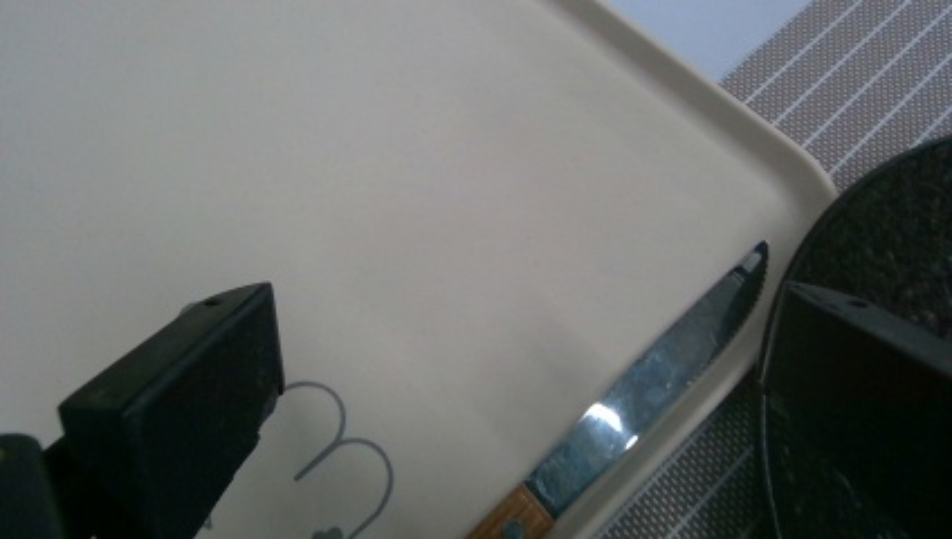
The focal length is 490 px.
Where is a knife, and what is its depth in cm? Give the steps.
Location: (663, 373)
Endpoints: (612, 384), (652, 423)
Size in pixels = √((652 − 612)² + (423 − 384)²) = 56 px
Actual size ≈ 1.6 cm
Distance = focal length × actual size ÷ size in pixels = 490 × 1.6 ÷ 56 = 14.0 cm
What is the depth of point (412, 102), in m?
0.184
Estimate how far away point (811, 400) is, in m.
0.081
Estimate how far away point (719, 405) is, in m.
0.146
